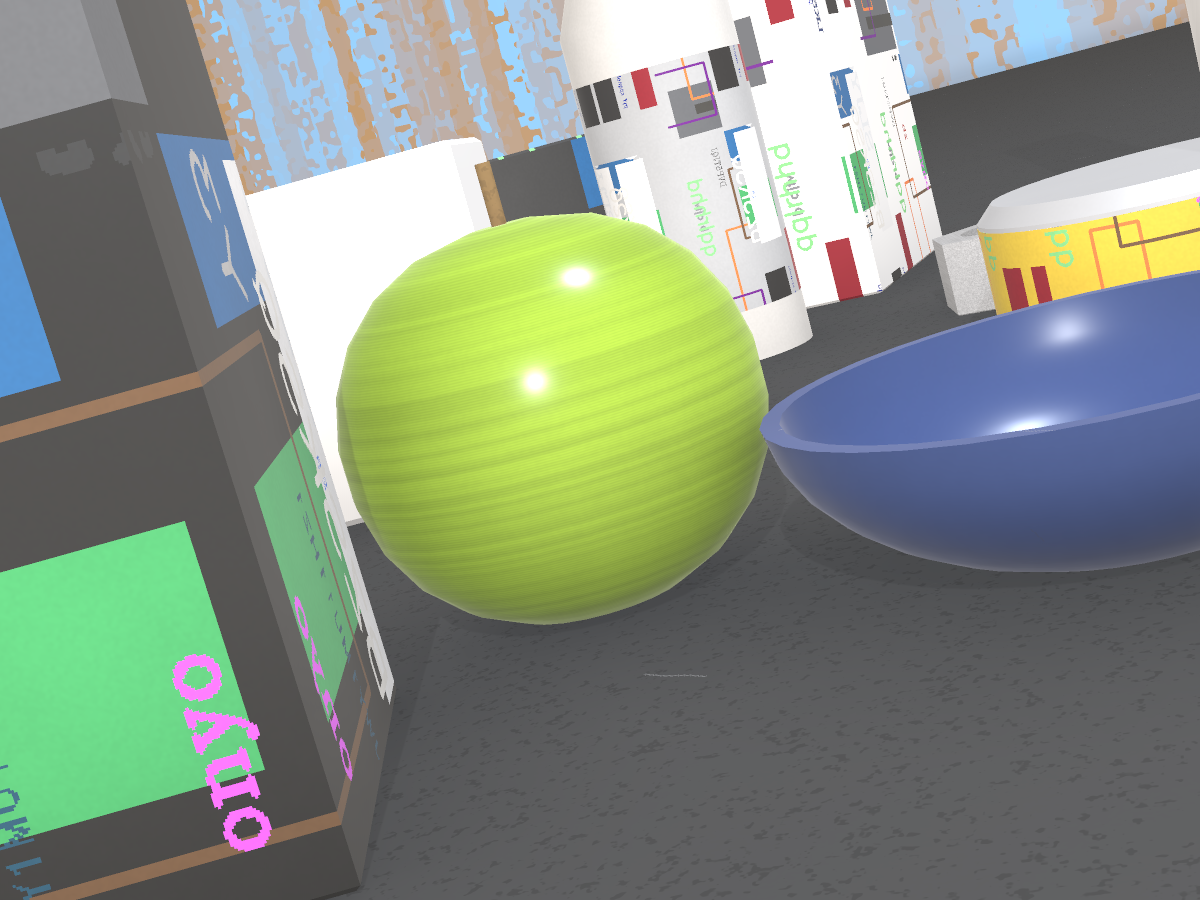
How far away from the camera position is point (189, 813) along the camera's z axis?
0.19 metres

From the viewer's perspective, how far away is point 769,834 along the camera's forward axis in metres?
0.18

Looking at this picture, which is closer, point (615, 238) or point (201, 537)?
point (201, 537)

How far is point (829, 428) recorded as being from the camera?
275 mm

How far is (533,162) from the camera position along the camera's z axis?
0.54 m

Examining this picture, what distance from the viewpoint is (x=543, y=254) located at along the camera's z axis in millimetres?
257

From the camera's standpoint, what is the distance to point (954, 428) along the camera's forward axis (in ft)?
0.94

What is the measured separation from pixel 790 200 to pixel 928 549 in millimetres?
363

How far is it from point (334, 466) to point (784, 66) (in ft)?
0.77

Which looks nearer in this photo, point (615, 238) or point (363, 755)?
point (363, 755)

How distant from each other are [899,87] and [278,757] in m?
0.51

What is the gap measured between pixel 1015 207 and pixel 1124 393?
10.6 centimetres

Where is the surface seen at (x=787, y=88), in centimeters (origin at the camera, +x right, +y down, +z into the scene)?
(6.2, -11.9, 56.9)

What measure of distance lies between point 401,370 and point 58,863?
91mm

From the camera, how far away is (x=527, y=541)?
252 mm

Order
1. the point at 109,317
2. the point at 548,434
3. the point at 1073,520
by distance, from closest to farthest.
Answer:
the point at 109,317 → the point at 1073,520 → the point at 548,434

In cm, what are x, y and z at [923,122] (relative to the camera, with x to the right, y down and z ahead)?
(33.9, -34.4, 181.4)

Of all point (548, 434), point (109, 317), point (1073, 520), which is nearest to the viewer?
point (109, 317)

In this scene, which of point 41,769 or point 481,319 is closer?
point 41,769

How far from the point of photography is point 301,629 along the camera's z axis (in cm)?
20.2

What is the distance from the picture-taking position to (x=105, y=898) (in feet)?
0.63

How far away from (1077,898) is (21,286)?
12.1 centimetres

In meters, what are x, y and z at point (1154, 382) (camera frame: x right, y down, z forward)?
(0.091, -0.011, 0.284)
